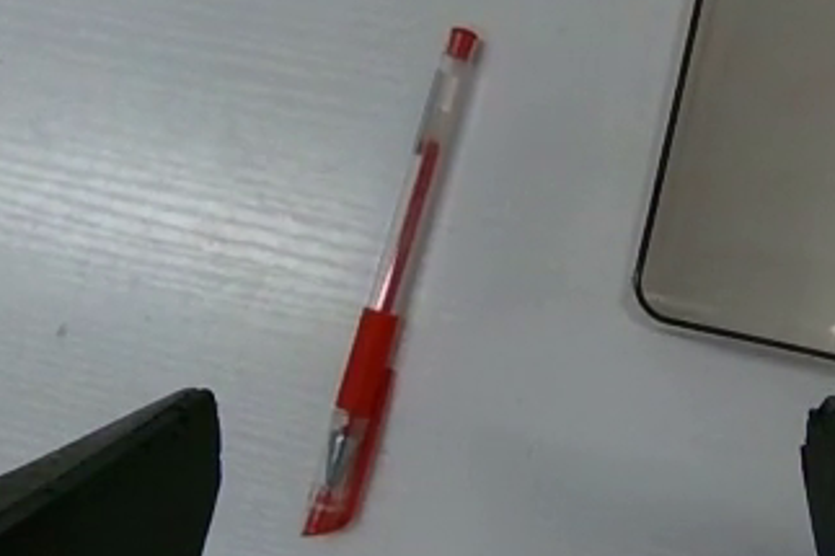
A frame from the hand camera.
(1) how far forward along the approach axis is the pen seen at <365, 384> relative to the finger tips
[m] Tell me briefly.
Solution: The pen seen at <365, 384> is 0.081 meters ahead.
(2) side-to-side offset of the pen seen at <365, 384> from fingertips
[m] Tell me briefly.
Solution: Something like 0.046 meters left.
